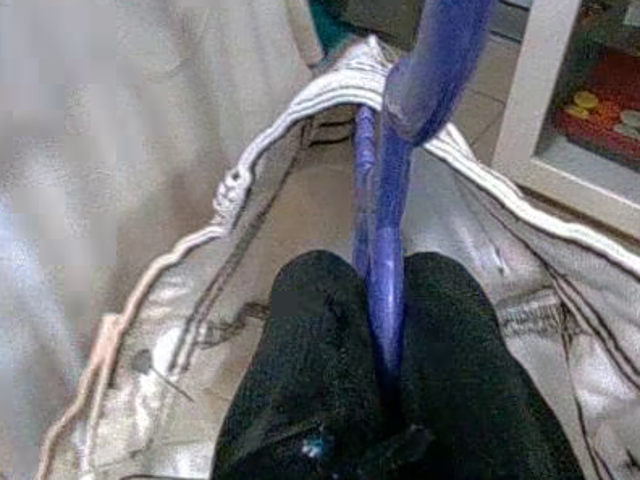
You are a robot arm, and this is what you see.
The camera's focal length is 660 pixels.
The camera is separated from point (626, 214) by 104.0 centimeters.
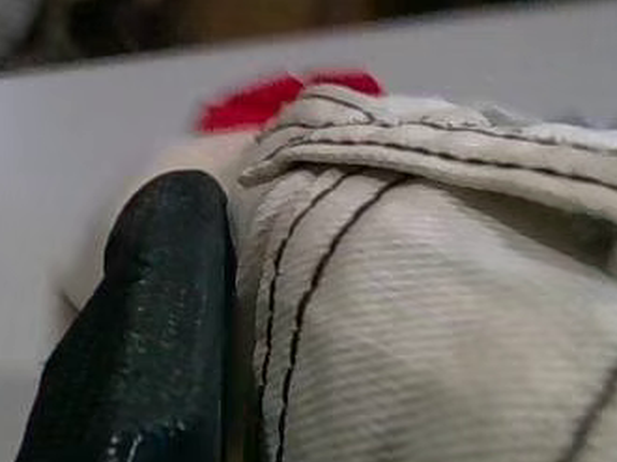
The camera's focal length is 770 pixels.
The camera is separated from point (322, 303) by 6.7 centimeters.
